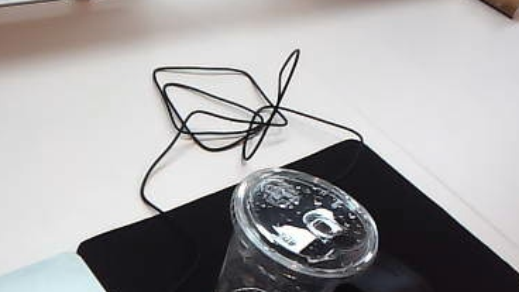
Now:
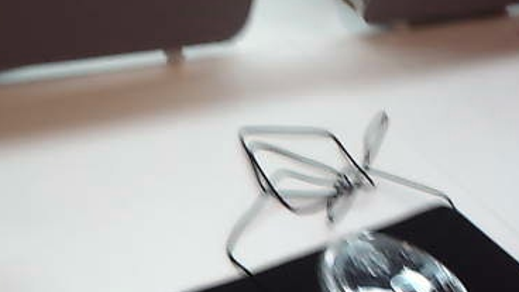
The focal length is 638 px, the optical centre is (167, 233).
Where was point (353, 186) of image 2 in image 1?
[266, 123]
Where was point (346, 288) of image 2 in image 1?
[257, 223]
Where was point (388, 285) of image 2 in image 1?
[299, 219]
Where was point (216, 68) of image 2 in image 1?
[127, 4]
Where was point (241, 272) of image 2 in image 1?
[153, 212]
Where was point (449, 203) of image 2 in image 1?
[358, 137]
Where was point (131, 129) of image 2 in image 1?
[36, 67]
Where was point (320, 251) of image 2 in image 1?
[233, 188]
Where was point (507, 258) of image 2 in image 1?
[413, 191]
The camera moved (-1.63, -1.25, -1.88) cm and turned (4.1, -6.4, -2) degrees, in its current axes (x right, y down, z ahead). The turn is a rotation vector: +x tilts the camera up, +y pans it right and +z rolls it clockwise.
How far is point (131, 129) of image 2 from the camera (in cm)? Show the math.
In image 1: (36, 67)
Lens distortion: small
Corrected for the turn = (36, 67) rotated by (-4.1, 6.4, 2) degrees = (115, 114)
Disparity in x = 115 - 131 = -16 px
Pixels from centre = 115 - 167 = -52 px
Depth = (focal length * move right - pixels from centre * move ahead) / disparity = (638 * (-1.63) - (-52) * (-1.88)) / (-16) = (-1039.94 - 97.76) / (-16) = -1137.7 / (-16) = 71.1 cm
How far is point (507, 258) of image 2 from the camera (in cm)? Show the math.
In image 1: (413, 191)
Lens distortion: small
Corrected for the turn = (413, 191) rotated by (-4.1, 6.4, 2) degrees = (499, 246)
Disparity in y = 246 - 258 = -12 px
Pixels from centre = 246 - 233 = 13 px
Depth = (focal length * move down - pixels from centre * move ahead) / disparity = (638 * (-1.25) - 13 * (-1.88)) / (-12) = (-797.5 - (-24.44)) / (-12) = -773.06 / (-12) = 64.4 cm
